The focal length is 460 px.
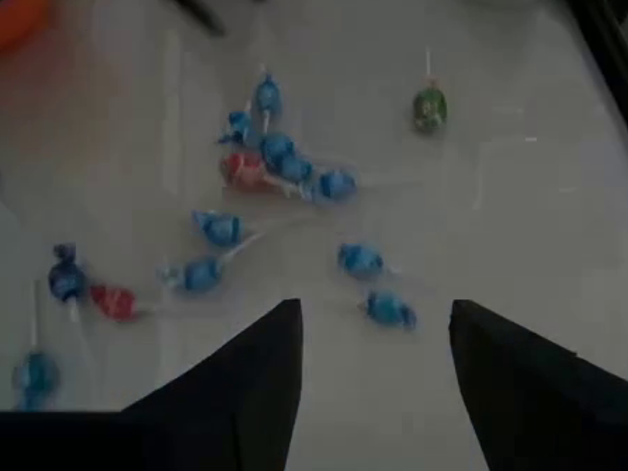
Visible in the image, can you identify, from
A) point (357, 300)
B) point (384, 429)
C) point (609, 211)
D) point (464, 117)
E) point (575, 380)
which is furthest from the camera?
point (464, 117)

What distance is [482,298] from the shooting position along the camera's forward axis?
1.031 feet

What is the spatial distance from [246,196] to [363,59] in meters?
0.170

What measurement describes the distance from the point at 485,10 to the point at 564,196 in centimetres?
21.0

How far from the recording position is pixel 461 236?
0.335m

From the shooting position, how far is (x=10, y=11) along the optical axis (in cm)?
39.4

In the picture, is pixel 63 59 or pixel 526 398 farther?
pixel 63 59

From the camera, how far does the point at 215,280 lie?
315 mm

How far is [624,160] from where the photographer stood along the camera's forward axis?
362mm

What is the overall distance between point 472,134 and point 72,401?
13.78 inches

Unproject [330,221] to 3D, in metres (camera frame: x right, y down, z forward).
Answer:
(0.013, -0.010, 0.341)

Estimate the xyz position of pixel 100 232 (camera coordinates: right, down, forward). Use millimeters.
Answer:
(-154, -2, 339)

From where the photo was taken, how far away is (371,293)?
306 mm

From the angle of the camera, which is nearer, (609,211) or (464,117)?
(609,211)

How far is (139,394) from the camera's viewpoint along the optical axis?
29.1cm

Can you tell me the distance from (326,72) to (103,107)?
0.190 metres

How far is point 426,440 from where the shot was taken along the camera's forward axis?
277mm

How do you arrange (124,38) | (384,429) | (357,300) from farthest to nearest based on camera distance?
(124,38), (357,300), (384,429)

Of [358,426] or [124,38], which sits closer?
[358,426]

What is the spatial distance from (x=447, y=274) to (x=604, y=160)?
174 mm

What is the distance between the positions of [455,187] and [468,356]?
11.01 inches

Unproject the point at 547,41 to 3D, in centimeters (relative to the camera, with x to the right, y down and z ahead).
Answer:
(22.0, -18.3, 41.9)

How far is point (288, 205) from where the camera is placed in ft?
1.139
